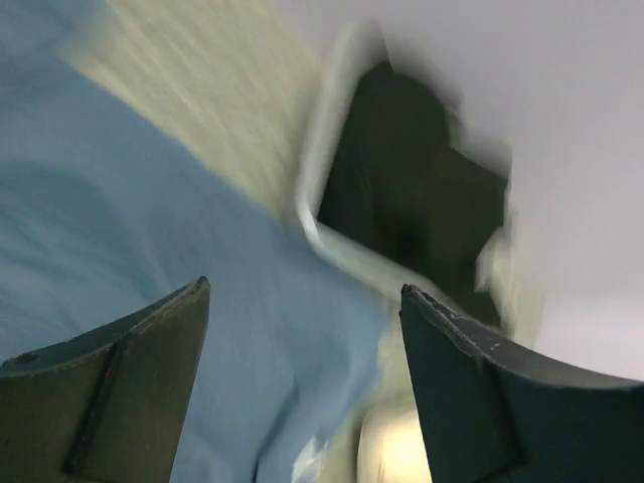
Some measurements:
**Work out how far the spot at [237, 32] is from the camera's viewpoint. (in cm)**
49.8 centimetres

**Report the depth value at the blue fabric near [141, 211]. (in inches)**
15.3 inches

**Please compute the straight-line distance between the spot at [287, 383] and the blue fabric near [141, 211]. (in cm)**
27.3 centimetres

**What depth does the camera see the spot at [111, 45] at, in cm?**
40.0 centimetres

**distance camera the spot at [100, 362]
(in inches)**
3.0 inches

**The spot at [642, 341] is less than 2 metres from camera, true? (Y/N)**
Y

